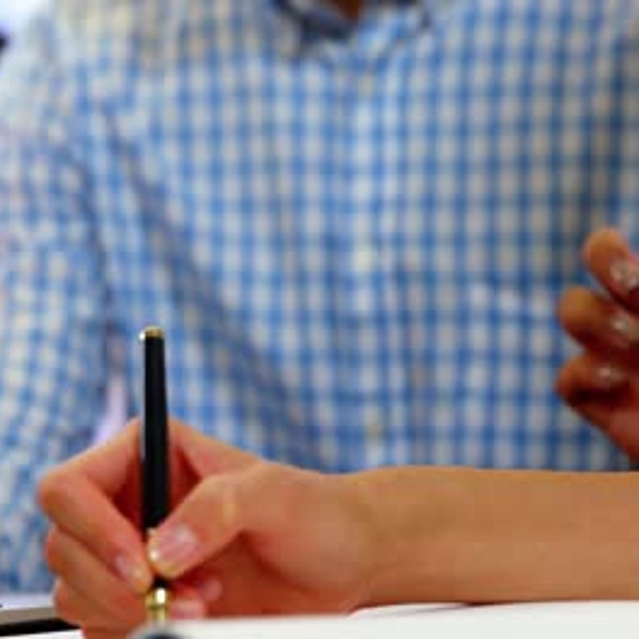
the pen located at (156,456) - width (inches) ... 0.4
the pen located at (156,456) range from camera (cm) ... 122.6
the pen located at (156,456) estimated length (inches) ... 4.8
